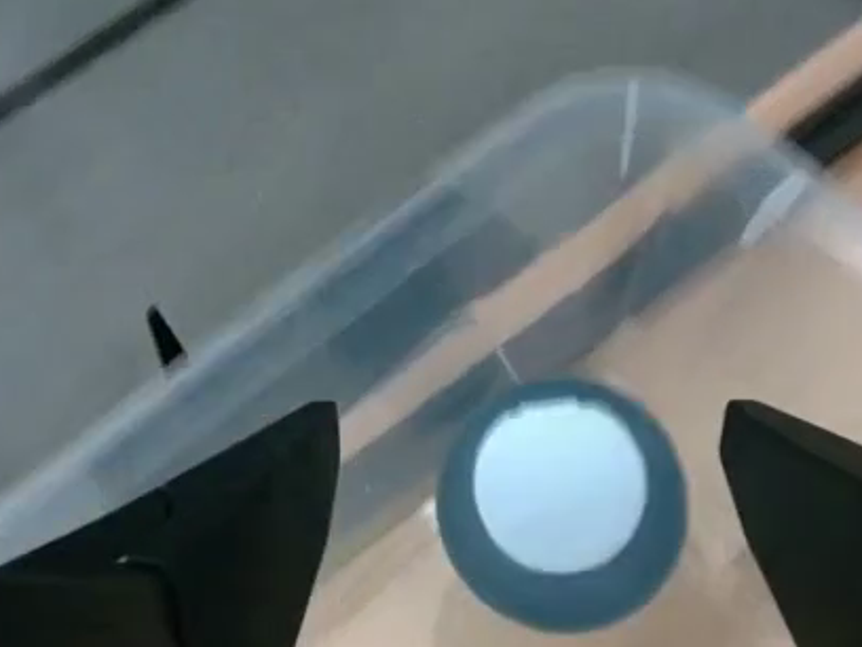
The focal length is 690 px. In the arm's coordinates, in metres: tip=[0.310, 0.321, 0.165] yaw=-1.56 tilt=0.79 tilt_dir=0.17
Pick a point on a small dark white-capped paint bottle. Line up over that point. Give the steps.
Small dark white-capped paint bottle: at (560, 487)
Going straight down, the gripper lands at: (542, 435)
Gap right in the picture ≈ 0.003 m
Gap up in the picture ≈ -0.008 m
Picture right, in the arm's axes = (cos(yaw), sin(yaw)) = (cos(-1.56), sin(-1.56)) = (0.011, -1.000)
Picture up, in the arm's axes = (-sin(yaw), cos(yaw)) = (1.000, 0.011)
Move = gap right × picture right + gap up × picture up = 0.003 × (0.011, -1.000) + (-0.008) × (1.000, 0.011) = (-0.008, -0.003) m
Goal = tip + move = (0.310, 0.321) + (-0.008, -0.003) = (0.302, 0.318) m
Length of the move = √((-0.008)² + (-0.003)²) = 0.009 m
Lined up before the move (within 0.02 m)? 0.009 < 0.02, so yes
